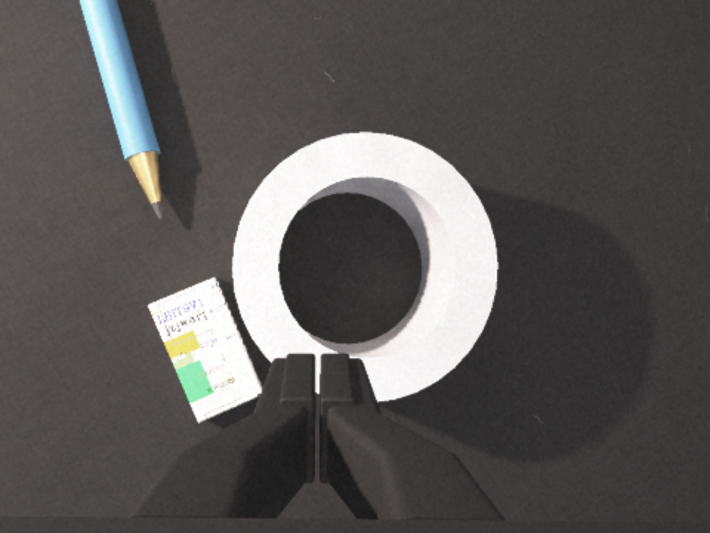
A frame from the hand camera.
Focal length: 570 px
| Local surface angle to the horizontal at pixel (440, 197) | 1° |
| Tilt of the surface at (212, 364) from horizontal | 0° |
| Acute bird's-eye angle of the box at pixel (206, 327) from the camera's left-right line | 67° |
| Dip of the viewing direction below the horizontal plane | 79° |
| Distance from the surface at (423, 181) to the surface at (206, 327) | 4.7 inches |
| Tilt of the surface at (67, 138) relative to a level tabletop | 0° |
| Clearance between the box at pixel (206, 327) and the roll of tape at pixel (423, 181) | 0.2 inches |
